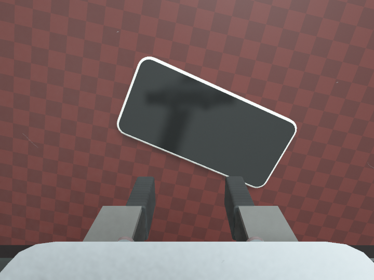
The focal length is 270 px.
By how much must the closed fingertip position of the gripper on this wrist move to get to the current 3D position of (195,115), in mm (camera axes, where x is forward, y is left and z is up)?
(101, -6, 44)

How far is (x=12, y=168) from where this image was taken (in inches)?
9.88

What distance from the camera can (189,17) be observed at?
209mm

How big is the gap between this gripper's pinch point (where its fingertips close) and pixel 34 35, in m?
0.19

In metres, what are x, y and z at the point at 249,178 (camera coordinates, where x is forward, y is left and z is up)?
(0.242, -0.057, -0.035)

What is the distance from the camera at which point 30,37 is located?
0.704 feet

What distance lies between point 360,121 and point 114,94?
216mm

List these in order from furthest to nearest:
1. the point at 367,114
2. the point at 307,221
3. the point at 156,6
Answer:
the point at 307,221
the point at 367,114
the point at 156,6

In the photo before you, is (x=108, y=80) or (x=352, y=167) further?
(x=352, y=167)

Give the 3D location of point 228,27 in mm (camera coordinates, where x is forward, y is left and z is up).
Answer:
(211, -33, 89)

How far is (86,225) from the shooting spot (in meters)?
0.27

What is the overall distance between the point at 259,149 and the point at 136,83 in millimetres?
120

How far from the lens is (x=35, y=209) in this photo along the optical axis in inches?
10.41

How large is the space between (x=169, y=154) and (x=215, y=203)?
0.222ft

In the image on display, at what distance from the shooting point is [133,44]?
0.21 m

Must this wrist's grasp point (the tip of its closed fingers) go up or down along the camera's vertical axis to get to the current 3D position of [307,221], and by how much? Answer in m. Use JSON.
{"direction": "down", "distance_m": 0.058}

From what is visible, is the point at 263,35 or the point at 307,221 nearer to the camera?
the point at 263,35

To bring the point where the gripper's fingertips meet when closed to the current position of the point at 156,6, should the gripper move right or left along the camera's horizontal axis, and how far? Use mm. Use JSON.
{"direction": "left", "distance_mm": 25}

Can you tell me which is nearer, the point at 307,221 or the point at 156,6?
the point at 156,6

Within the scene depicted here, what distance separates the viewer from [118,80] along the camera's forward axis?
22.4 centimetres

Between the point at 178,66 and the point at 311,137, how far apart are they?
13.4 cm

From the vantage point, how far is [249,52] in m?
0.22

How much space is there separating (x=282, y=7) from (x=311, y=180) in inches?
6.11

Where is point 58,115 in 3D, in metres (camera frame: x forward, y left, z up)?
(0.235, 0.113, 0.021)

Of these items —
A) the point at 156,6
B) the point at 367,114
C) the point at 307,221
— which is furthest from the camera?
the point at 307,221

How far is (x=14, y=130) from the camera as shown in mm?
239

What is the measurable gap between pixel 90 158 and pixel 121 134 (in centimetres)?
3.9
